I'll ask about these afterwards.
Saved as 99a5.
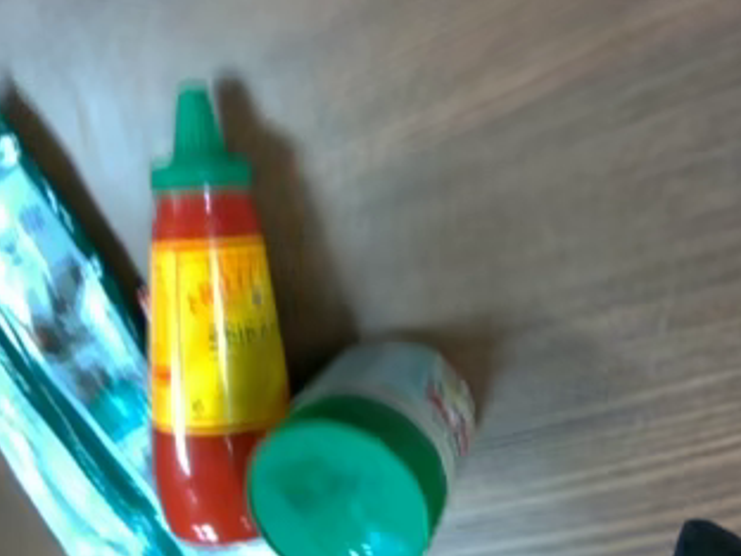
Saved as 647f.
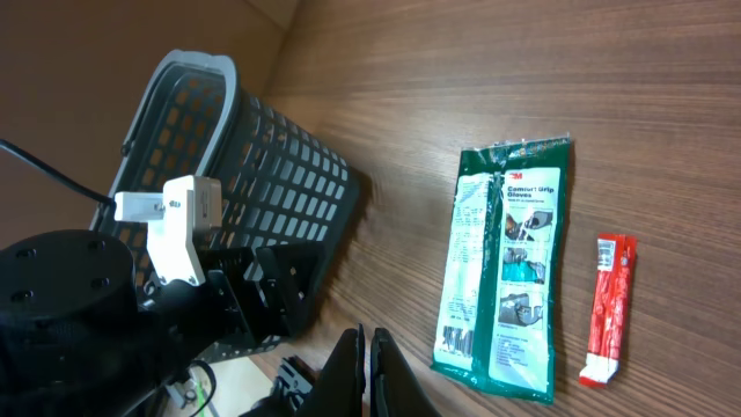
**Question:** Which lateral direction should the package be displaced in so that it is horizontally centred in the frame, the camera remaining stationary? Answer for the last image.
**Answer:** left

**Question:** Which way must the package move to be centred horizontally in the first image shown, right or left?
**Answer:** right

